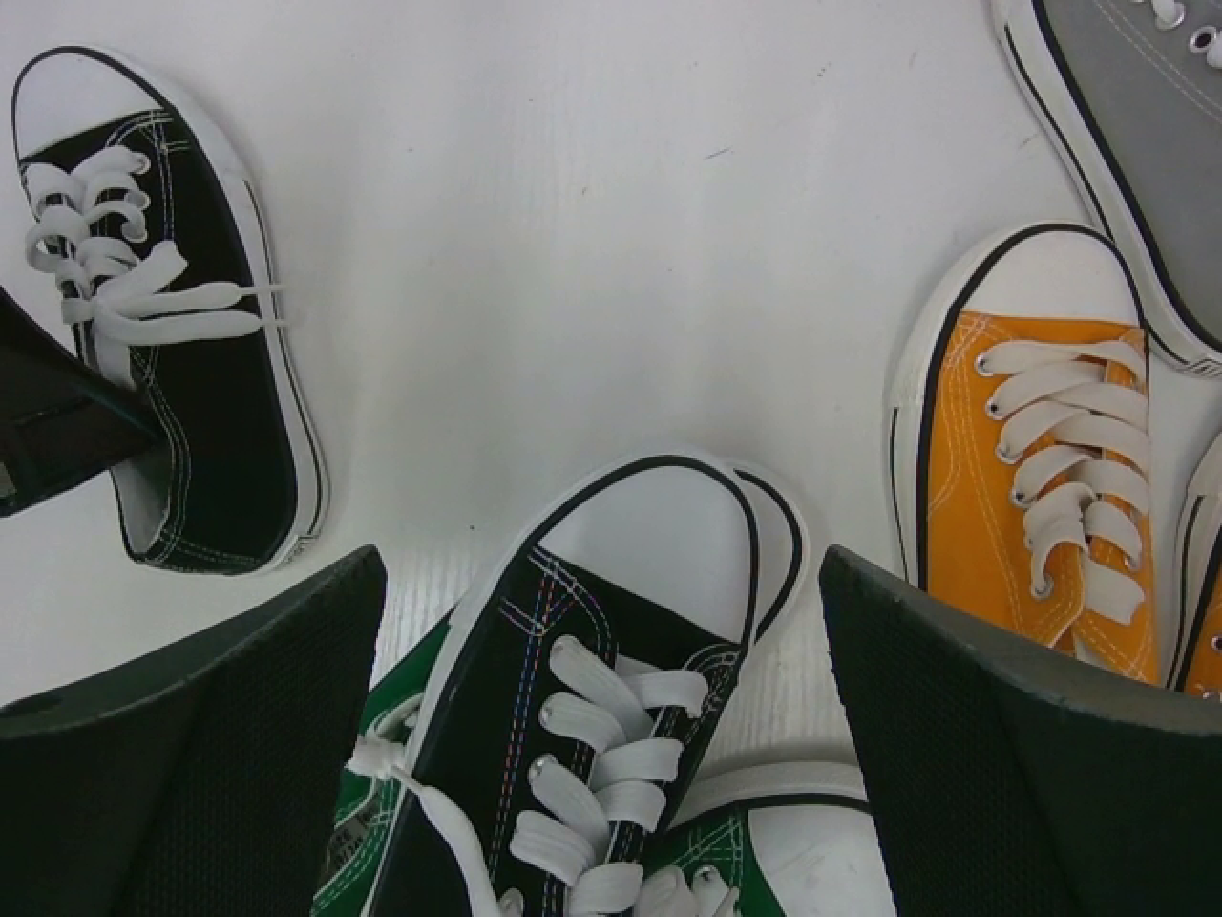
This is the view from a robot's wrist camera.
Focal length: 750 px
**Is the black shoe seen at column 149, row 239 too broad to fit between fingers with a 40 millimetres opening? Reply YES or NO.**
YES

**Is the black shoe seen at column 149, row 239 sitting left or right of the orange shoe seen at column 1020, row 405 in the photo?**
left

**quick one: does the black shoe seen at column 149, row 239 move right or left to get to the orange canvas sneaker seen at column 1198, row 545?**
right

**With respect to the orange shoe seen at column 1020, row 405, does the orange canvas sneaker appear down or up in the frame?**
down

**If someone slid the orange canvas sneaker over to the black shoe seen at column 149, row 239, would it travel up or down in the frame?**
up

